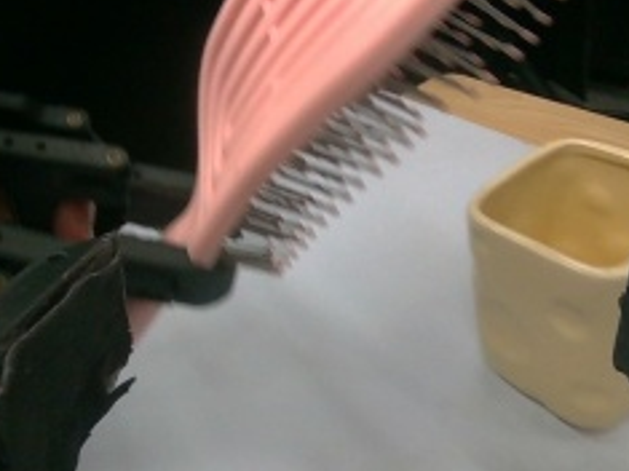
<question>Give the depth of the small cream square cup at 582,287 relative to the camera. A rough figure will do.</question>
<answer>225 mm.</answer>
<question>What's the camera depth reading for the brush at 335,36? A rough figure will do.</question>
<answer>114 mm.</answer>
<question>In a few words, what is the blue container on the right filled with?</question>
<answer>The container is cream-yellow, not blue, and appears empty.</answer>
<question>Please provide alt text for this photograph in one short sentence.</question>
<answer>A robotic gripper holds a pink hairbrush over a pale surface beside a cream-coloured square cup.</answer>
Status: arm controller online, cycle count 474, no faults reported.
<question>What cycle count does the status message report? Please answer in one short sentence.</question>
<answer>The reported cycle count is 474.</answer>
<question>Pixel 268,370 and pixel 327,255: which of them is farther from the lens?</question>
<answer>Pixel 327,255.</answer>
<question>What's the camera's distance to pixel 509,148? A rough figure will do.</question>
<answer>494 mm.</answer>
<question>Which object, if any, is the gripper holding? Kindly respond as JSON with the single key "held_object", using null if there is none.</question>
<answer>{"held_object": "pink hairbrush"}</answer>
